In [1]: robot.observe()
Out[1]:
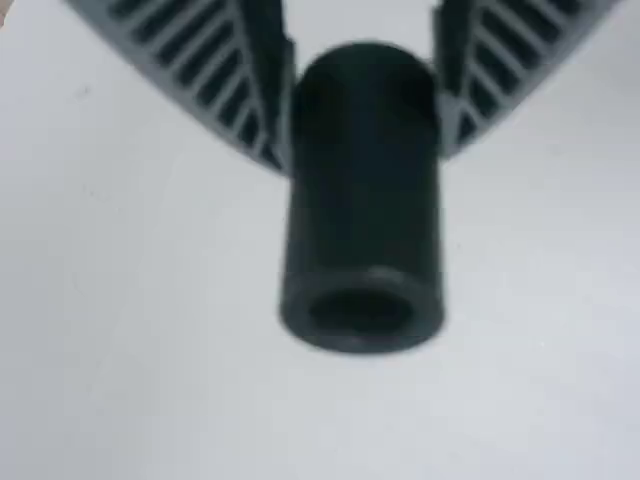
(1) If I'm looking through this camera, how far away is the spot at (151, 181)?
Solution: 29.2 centimetres.
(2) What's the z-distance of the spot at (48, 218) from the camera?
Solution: 28.5 centimetres.
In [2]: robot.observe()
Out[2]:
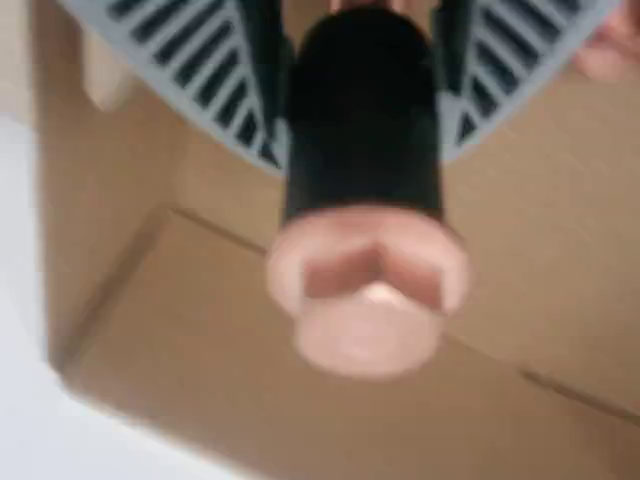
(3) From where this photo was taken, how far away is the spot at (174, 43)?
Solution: 9.7 centimetres.
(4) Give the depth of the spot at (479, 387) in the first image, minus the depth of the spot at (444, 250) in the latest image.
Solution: 21.9 centimetres.
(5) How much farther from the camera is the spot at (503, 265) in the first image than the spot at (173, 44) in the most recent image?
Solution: 22.0 centimetres.
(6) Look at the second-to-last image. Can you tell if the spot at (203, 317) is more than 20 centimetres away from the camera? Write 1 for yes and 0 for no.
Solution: 1
